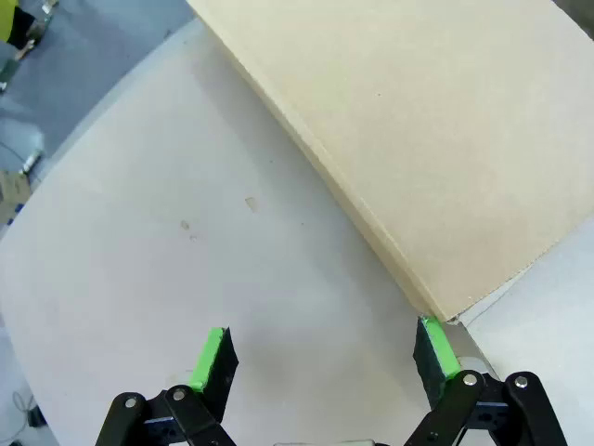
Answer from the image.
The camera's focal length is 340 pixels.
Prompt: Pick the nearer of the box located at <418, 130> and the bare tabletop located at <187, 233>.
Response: box

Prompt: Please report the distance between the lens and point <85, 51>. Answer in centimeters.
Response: 146.6

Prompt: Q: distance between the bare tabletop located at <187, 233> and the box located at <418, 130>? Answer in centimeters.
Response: 20.3

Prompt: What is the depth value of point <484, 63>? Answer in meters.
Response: 0.118

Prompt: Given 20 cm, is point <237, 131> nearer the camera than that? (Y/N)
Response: N

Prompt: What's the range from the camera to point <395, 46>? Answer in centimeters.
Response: 12.8

